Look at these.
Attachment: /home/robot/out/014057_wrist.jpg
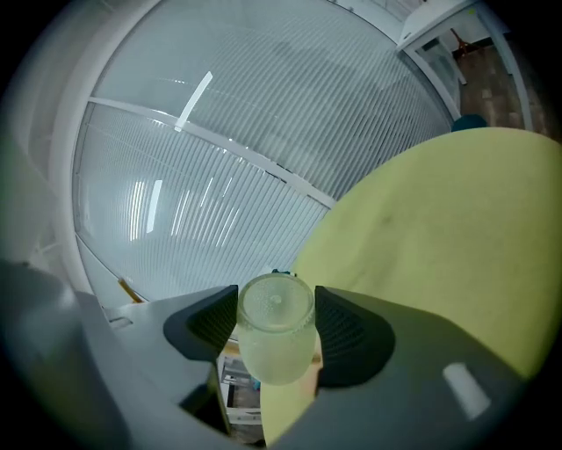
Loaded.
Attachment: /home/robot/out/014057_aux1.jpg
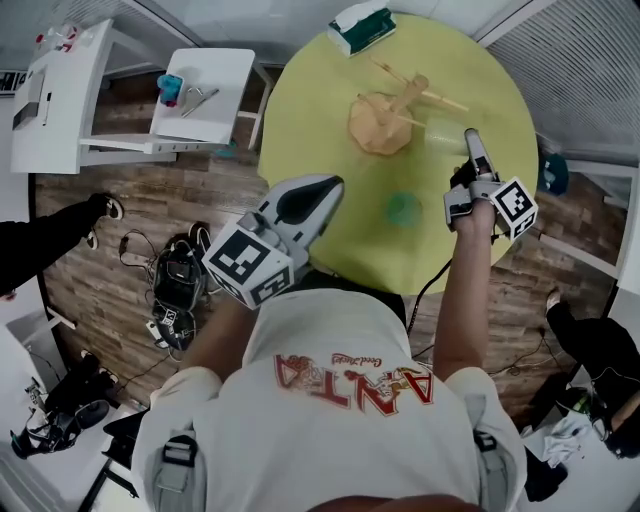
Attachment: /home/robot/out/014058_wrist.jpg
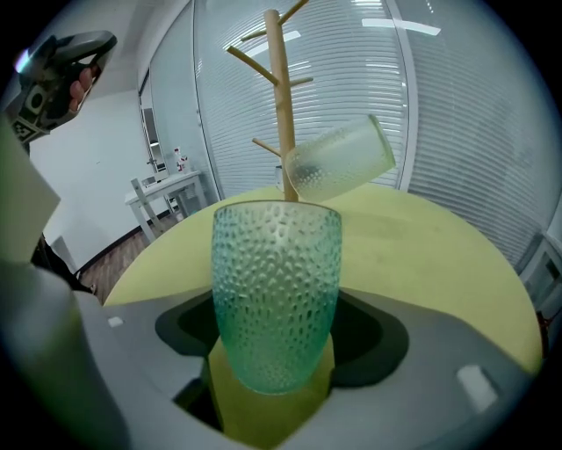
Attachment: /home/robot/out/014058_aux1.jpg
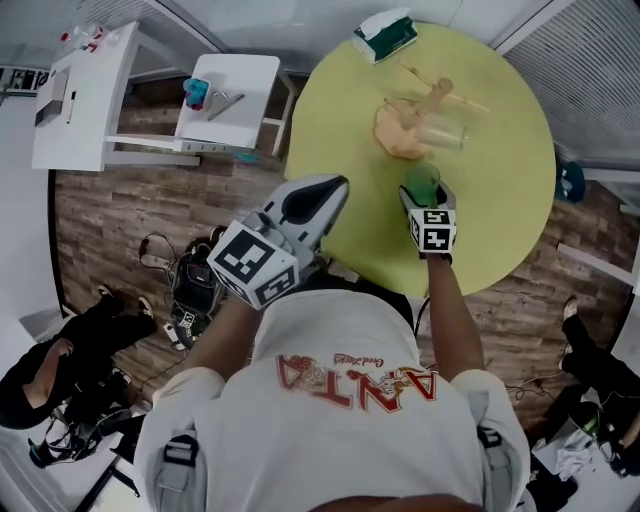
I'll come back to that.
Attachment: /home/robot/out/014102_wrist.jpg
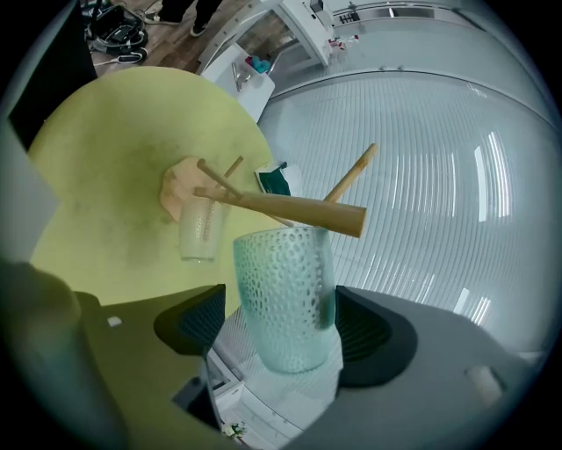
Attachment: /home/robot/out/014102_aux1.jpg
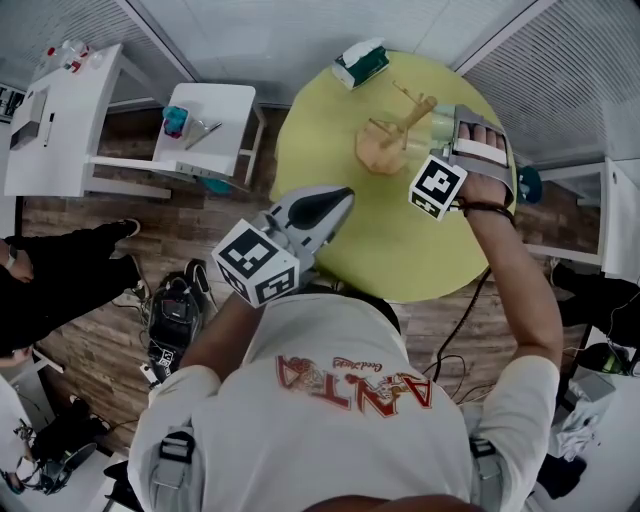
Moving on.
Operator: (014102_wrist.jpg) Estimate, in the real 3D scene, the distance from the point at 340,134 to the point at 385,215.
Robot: Roughly 38.1cm in a straight line.
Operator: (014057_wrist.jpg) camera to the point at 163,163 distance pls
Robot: The camera is 39.8cm from the point at 163,163.
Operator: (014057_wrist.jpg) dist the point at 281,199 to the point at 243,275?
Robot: I'd say 38.4cm.
